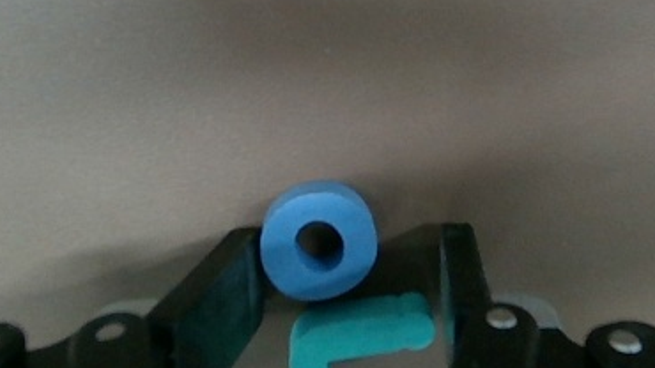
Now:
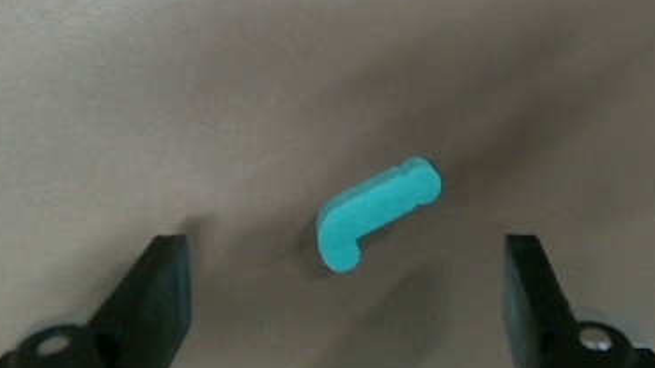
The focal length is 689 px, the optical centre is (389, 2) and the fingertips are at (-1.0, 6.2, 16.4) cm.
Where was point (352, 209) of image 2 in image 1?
[334, 331]
